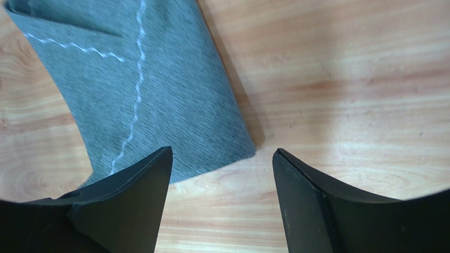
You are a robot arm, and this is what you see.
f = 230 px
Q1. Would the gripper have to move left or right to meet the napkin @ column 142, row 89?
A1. I'd say left.

